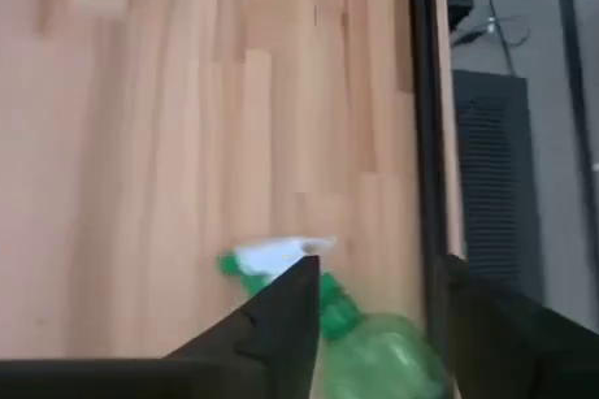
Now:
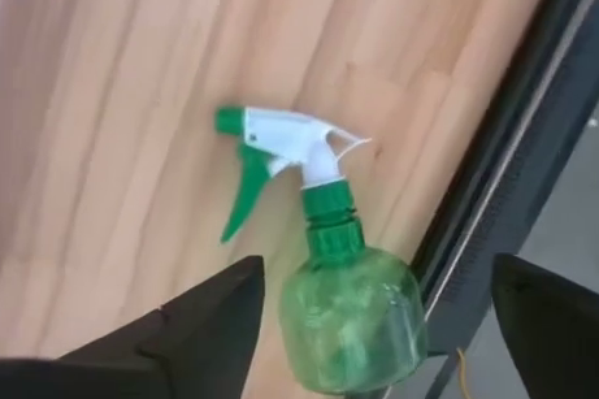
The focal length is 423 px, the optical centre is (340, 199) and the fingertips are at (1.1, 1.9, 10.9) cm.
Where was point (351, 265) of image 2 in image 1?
[354, 328]
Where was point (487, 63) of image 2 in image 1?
[401, 152]
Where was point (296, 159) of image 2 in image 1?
[284, 270]
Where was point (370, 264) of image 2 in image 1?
[366, 325]
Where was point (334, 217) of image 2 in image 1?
[327, 299]
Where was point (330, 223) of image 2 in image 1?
[326, 304]
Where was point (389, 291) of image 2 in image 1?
[389, 339]
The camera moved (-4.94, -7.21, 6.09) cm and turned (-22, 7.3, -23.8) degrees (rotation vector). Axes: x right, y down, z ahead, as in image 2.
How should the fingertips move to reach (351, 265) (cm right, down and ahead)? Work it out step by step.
In image 1: (354, 328)
Lens distortion: small
With the camera's turn undone = (354, 328) rotated by (22, -7.3, 23.8) degrees = (283, 150)
Shift in y = 150 - 265 = -115 px
Pixels from centre = 150 - 199 = -49 px
Depth = (focal length * move down - pixels from centre * move ahead) / shift = (423 * (-7.21) - (-49) * 6.09) / (-115) = (-3049.83 - (-298.41)) / (-115) = -2751.42 / (-115) = 23.9 cm
Right of the camera = (x - centre x) * depth / focal length = (351 - 340) * 23.9 / 423 = 0.6 cm
Down from the camera = (y - centre y) * depth / focal length = (265 - 199) * 23.9 / 423 = 3.7 cm
Offset = (right, down, depth) - fingertips = (0.6, 3.7, 23.9) - (1.1, 1.9, 10.9) = (-0.5, 1.8, 13.0) cm
If I closed now, would that point be between the fingertips? no
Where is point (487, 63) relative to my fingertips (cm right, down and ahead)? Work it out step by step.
In image 1: (401, 152)
Lens distortion: small
With the camera's turn undone = (401, 152) rotated by (22, -7.3, 23.8) degrees = (402, 0)
Shift in x = 402 - 487 = -85 px
Pixels from centre = 402 - 340 = 62 px
Depth = (focal length * move right - pixels from centre * move ahead) / shift = (423 * (-4.94) - 62 * 6.09) / (-85) = (-2089.62 - 377.58) / (-85) = -2467.2 / (-85) = 29.0 cm
Right of the camera ≈ 10.2 cm
Down from the camera ≈ -9.5 cm
Offset = (right, down, depth) - fingertips = (10.2, -9.5, 29.0) - (1.1, 1.9, 10.9) = (9.1, -11.4, 18.1) cm
If I closed now, would that point be between the fingertips? no
